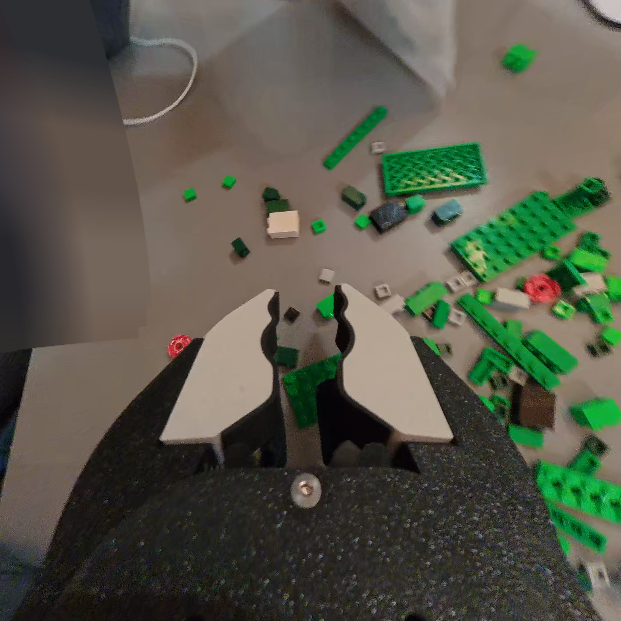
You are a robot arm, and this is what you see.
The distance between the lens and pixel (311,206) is 19.0cm.
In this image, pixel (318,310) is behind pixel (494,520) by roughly 12.2cm.
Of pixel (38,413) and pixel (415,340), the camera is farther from pixel (38,413).
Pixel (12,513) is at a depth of 16.4cm.
